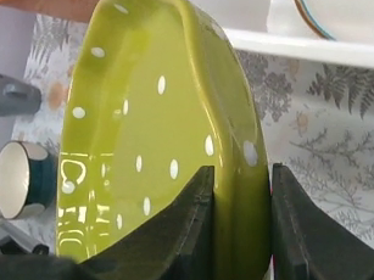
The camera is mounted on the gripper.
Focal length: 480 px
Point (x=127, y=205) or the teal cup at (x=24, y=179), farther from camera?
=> The teal cup at (x=24, y=179) sits farther back.
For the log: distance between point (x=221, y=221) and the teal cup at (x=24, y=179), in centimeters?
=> About 63.2 cm, straight-line.
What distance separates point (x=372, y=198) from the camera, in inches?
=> I'd estimate 15.8 in.
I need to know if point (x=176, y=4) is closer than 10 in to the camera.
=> yes
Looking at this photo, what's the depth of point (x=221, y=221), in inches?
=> Close to 4.6 in.
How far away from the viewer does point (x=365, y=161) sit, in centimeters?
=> About 40.7 cm.
